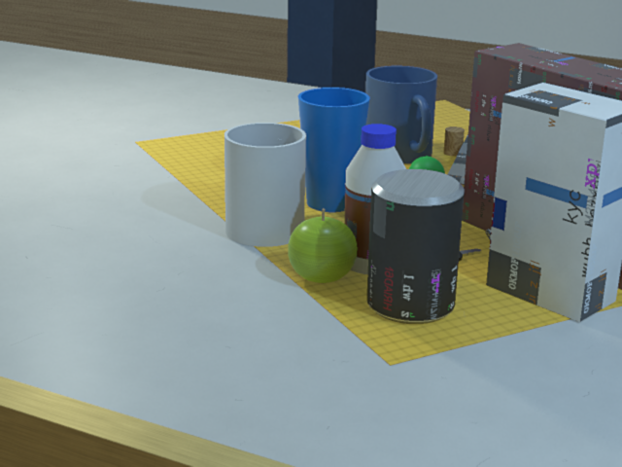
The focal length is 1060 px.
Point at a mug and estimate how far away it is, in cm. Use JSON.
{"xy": [264, 183], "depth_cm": 97.8}
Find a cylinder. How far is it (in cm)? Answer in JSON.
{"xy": [453, 140], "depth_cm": 124.9}
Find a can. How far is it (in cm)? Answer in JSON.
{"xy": [414, 245], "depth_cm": 83.4}
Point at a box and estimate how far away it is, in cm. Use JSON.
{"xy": [558, 200], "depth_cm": 85.5}
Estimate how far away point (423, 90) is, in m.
1.199
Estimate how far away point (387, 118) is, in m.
1.209
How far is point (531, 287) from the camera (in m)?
0.898
